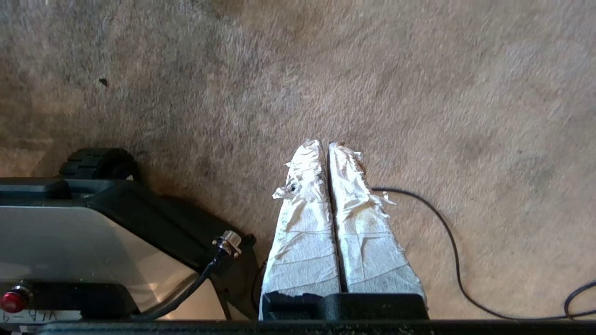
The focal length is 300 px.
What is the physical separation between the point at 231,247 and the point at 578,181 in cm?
66.6

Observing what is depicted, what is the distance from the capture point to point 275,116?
0.54 metres

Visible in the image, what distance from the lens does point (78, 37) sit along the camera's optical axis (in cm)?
50.0

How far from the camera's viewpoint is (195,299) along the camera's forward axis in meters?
0.36

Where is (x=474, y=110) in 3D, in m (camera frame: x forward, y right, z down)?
(0.529, 0.311, -0.105)

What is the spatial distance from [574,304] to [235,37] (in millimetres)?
924

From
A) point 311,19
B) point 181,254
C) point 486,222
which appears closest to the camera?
point 181,254

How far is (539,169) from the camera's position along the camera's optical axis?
56.8 cm

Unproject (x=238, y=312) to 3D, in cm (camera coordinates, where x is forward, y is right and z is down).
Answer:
(42.1, -8.5, 20.1)

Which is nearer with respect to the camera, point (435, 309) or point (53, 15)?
point (53, 15)

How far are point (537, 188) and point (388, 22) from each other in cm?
43.5

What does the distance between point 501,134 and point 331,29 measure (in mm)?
362

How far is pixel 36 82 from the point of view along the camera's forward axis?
0.53m

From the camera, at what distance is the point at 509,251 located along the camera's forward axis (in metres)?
0.63

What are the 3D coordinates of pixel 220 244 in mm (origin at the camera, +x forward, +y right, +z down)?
(376, -99, 94)

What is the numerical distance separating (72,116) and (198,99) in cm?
23.6

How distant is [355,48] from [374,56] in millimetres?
35

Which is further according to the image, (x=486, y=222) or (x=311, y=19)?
(x=486, y=222)

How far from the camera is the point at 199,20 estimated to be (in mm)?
490

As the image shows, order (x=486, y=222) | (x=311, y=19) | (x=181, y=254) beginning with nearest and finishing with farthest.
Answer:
(x=181, y=254)
(x=311, y=19)
(x=486, y=222)

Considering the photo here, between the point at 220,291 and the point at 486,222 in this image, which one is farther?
the point at 486,222

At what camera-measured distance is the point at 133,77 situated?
520 millimetres

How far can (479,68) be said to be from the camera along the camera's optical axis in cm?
50.6
